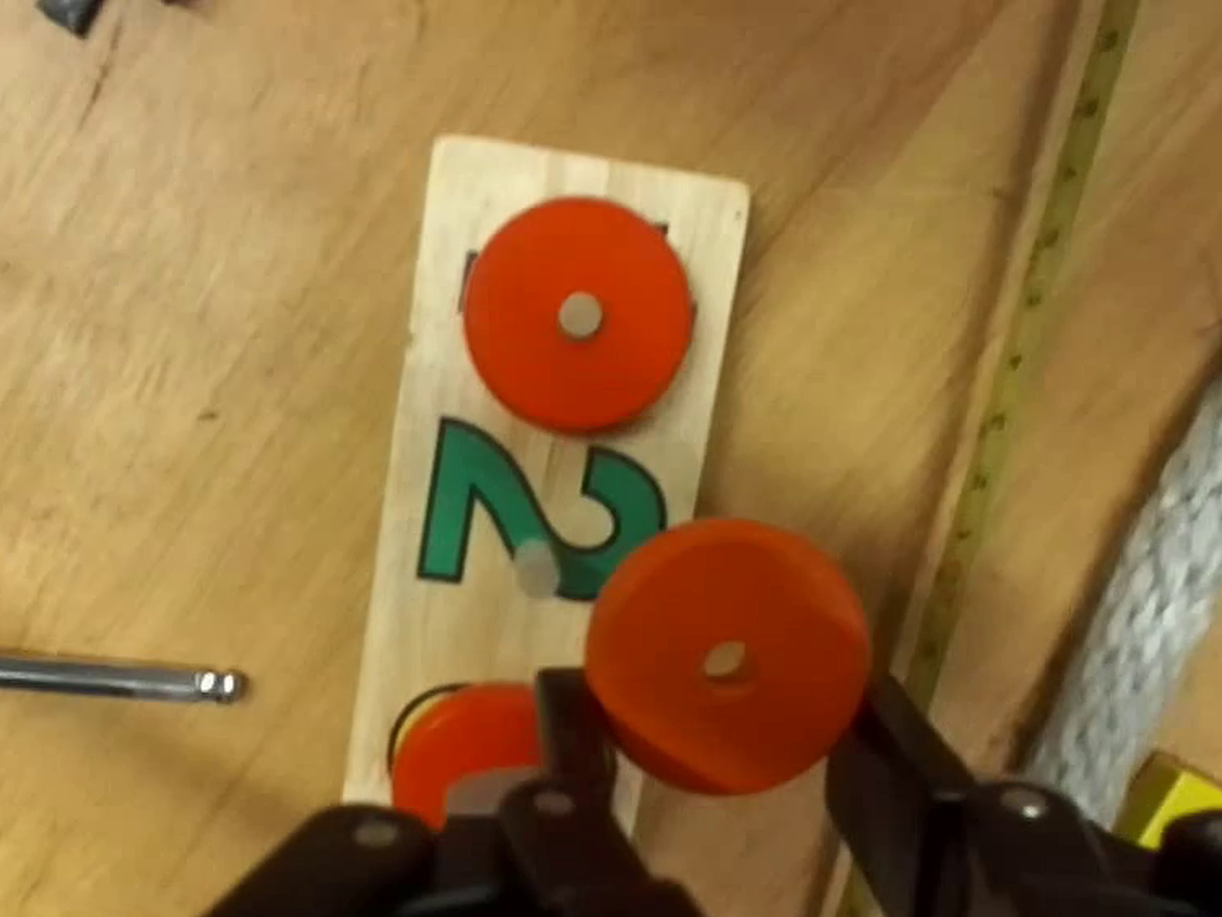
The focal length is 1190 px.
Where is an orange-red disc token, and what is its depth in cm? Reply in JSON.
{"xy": [727, 742], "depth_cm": 15.9}
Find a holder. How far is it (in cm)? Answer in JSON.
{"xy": [434, 626], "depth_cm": 21.0}
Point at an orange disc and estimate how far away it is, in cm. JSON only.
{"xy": [577, 368], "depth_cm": 19.0}
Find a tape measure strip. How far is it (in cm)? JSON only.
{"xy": [995, 425], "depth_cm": 20.0}
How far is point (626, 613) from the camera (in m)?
0.160
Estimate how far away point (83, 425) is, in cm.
21.2
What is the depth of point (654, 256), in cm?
18.8
